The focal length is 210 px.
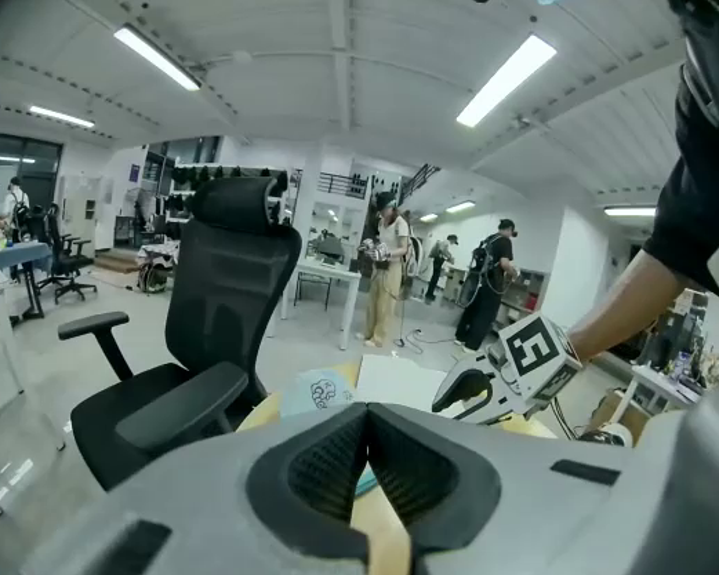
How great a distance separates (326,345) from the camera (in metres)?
2.070

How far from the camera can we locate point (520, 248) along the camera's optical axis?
3108 mm

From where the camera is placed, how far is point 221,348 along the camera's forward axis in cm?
56.5

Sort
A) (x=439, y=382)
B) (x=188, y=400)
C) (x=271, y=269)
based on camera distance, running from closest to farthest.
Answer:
(x=188, y=400), (x=439, y=382), (x=271, y=269)

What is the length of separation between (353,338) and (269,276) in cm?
191.2

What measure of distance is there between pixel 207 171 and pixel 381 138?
265.1 cm

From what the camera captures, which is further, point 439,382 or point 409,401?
point 439,382

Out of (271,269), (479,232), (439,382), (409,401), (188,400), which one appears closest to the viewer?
(188,400)

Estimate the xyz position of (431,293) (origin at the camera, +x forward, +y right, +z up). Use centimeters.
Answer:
(425.7, 151.8, -10.8)

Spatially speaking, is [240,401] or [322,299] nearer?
[240,401]

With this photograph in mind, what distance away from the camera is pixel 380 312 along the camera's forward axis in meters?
2.205

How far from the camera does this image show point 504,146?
211.1 centimetres

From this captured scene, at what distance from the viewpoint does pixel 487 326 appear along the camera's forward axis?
8.482ft

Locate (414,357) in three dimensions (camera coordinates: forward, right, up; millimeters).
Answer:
(2186, 614, -782)

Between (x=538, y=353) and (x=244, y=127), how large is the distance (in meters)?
4.449

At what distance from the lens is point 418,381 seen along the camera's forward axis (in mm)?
451

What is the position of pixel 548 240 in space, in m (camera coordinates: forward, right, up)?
(2.567, 2.968, 0.789)

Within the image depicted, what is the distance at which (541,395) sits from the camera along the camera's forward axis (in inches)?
6.62

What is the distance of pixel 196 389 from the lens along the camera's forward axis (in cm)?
26.6

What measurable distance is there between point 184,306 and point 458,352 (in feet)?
9.537

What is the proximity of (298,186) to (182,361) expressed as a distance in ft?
10.375

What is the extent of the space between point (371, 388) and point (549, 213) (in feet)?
13.118

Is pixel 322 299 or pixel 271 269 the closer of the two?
pixel 271 269
